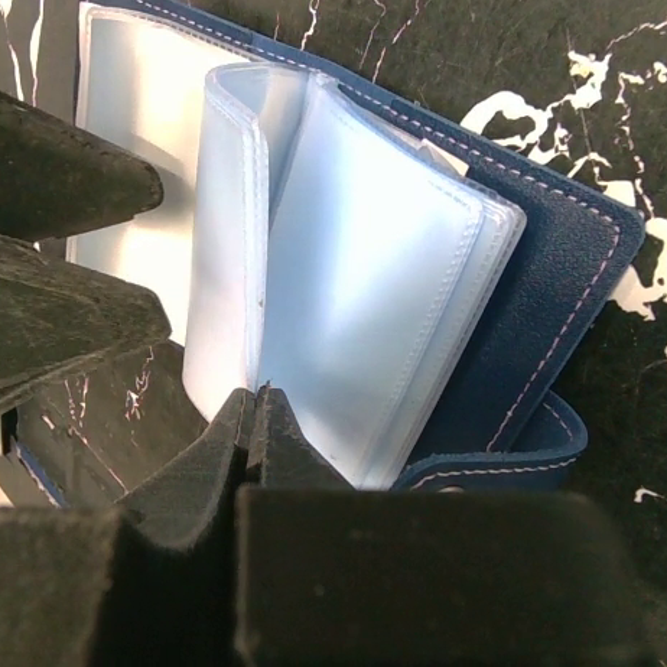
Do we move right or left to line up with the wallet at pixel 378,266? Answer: right
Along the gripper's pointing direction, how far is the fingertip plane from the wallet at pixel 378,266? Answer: 1.4 cm
